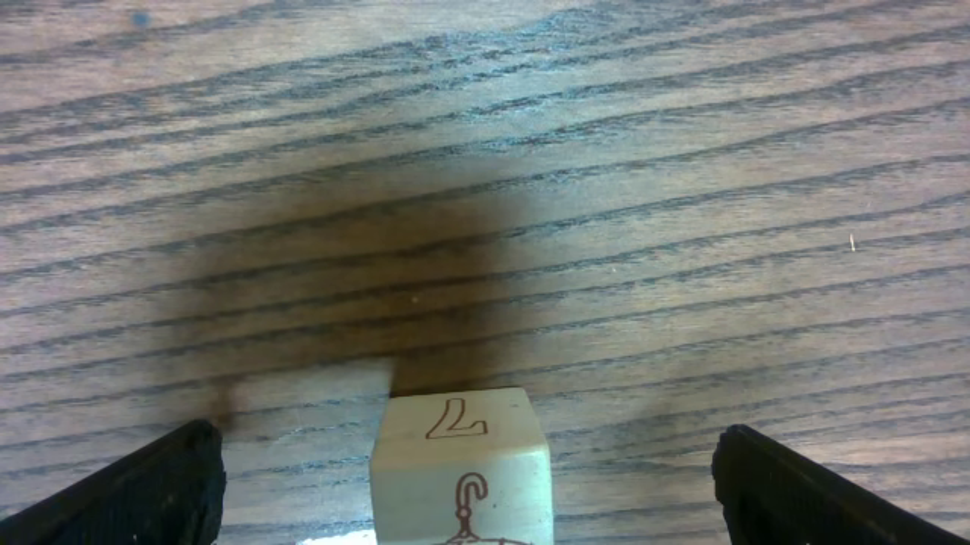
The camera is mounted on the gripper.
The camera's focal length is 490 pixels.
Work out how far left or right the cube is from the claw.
Left 3 mm
